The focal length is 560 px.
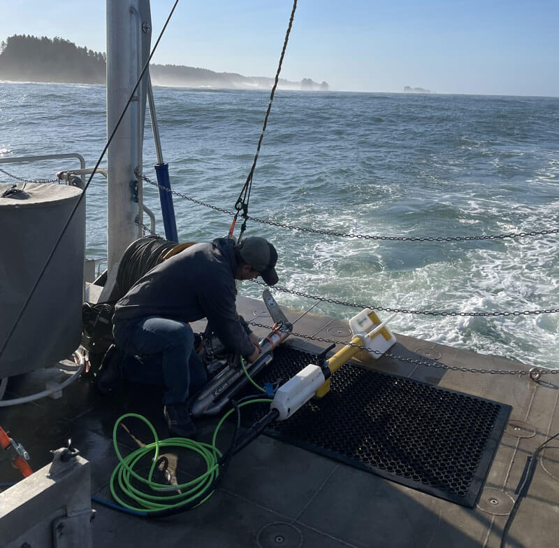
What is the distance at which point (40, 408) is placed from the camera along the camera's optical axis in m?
3.97

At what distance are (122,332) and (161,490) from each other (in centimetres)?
108

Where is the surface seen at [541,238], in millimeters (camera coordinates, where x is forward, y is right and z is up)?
(12281, 5781, 785)

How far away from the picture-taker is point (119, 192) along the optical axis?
516 centimetres

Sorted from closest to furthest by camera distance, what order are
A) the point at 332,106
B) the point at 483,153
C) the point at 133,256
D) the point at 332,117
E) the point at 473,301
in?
the point at 133,256 → the point at 473,301 → the point at 483,153 → the point at 332,117 → the point at 332,106

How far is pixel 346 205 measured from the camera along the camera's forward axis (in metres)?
15.5

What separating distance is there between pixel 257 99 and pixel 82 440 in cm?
6149

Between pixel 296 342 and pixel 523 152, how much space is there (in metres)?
24.2

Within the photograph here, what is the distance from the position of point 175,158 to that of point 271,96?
17.1 metres

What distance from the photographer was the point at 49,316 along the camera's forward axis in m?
3.71

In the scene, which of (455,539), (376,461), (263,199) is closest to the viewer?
(455,539)

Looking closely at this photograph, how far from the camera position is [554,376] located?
4594 mm

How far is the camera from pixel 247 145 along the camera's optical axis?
2491cm

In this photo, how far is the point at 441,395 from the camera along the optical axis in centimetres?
433

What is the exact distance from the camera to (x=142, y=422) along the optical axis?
3.84m

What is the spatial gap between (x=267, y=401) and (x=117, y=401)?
1102 millimetres

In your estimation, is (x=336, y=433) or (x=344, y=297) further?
(x=344, y=297)

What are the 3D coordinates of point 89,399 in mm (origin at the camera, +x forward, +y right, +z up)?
(4113, -1405, -923)

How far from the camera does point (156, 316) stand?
3.75m

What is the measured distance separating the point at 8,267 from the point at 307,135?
2771cm

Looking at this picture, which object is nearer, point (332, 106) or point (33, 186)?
point (33, 186)

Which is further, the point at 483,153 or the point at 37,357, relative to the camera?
the point at 483,153

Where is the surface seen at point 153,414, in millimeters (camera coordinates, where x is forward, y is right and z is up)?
(3924, -888, -989)
